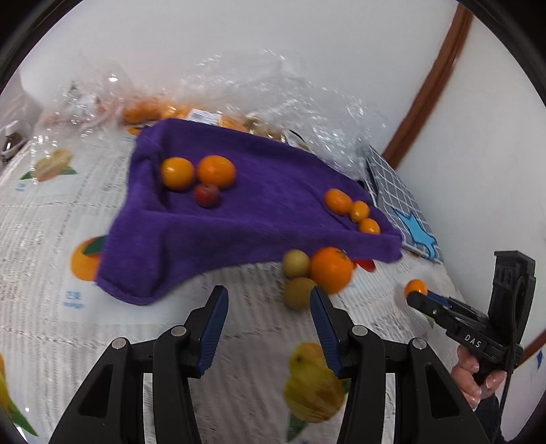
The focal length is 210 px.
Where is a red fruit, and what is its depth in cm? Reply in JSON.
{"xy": [207, 195], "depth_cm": 18.4}
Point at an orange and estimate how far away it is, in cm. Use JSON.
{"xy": [415, 287], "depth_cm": 19.7}
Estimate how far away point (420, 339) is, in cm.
6.3
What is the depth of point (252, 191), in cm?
24.7
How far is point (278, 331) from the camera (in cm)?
14.3
